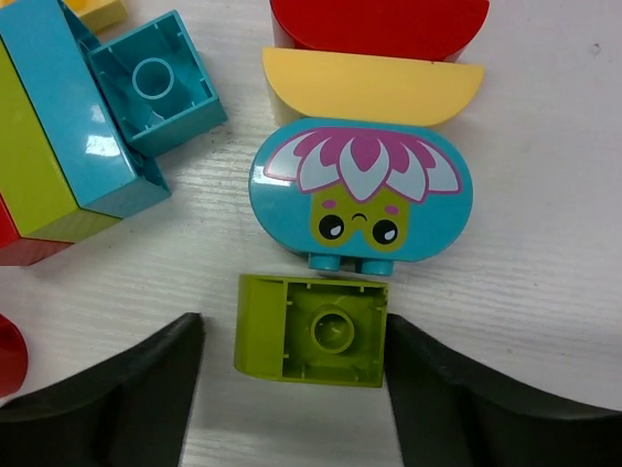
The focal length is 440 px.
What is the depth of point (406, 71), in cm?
12.0
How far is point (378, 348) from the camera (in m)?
0.129
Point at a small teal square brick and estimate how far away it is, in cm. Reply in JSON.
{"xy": [156, 81], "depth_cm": 13.8}
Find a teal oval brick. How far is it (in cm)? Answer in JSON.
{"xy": [362, 193], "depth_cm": 12.0}
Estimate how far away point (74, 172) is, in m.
0.123
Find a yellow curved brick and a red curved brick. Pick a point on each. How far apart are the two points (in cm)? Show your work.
Yellow curved brick: at (371, 83), depth: about 12.0 cm
Red curved brick: at (381, 20), depth: about 12.2 cm
Difference in the image plane: about 1.9 cm
Depth difference = 12.2 - 12.0 = 0.2 cm
Straight-line distance = sqrt(difference in the image plane^2 + depth difference^2) = sqrt(1.9^2 + 0.2^2) = 1.9 cm
